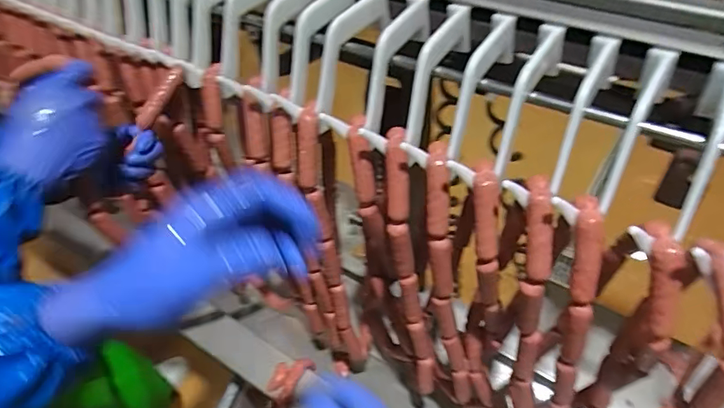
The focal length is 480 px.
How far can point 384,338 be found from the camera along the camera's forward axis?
839mm

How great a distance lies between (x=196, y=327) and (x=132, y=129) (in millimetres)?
409

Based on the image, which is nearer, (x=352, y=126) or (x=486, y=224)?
(x=486, y=224)

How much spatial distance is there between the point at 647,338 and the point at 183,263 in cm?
38.3

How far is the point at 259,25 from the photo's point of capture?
0.597 metres

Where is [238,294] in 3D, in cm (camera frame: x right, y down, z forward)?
(-24.2, 17.9, 96.6)

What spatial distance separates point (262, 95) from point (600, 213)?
0.373 metres

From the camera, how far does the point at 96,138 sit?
1.726 ft

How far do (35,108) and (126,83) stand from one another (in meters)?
0.215

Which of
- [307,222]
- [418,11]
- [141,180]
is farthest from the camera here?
[141,180]

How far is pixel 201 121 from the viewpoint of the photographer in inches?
27.99

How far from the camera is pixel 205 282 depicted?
285mm

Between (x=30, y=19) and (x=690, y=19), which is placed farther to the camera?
(x=30, y=19)

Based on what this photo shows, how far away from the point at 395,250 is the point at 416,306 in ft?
0.341

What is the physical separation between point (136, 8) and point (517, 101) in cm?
58.1

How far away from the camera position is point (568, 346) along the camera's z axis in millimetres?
459

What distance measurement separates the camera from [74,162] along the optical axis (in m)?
0.509

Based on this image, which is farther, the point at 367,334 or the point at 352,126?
the point at 367,334

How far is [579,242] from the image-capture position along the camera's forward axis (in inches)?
15.96

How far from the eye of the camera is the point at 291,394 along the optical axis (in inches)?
30.60

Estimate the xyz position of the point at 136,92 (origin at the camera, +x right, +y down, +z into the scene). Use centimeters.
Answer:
(-32.4, -16.0, 71.2)

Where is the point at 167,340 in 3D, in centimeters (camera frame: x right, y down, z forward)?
(-59.6, 41.9, 151.4)

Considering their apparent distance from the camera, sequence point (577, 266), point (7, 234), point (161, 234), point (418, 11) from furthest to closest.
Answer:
point (418, 11) > point (7, 234) > point (577, 266) > point (161, 234)
